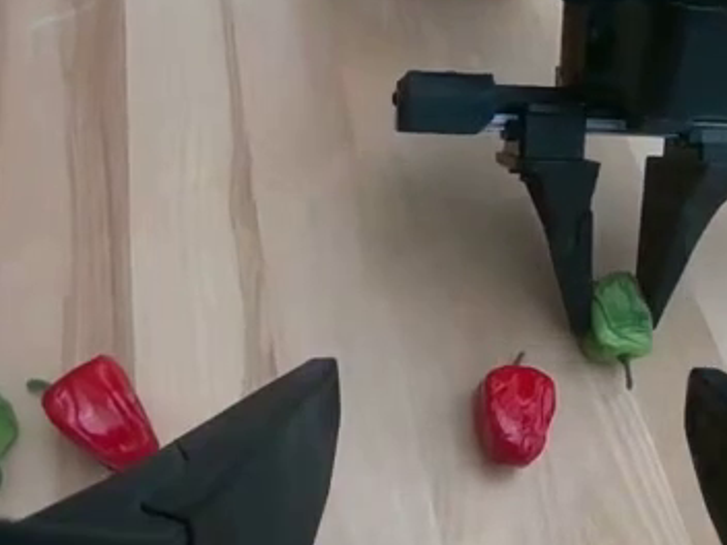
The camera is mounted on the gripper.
**Question:** From this vantage point, how far off is the surface at (71, 473), in cm? Digits only.
**Answer:** 22.7

**Question:** From where this photo was taken, how far away is the surface at (602, 3), in cm? Digits only.
**Answer:** 22.3

**Question:** closest to cam between the surface at (713, 250) and the surface at (5, 331)?
**Answer:** surface at (5, 331)

**Question:** The surface at (602, 3) is how far from the surface at (5, 331), in cm? Digits only.
**Answer:** 23.5

**Question:** Tell me the distance from the viewpoint to the surface at (240, 329). (in cm) Digits only.
**Answer:** 25.7

**Question:** Tell me the distance from the camera to the surface at (263, 120). (in cm) Digits only.
**Answer:** 30.6

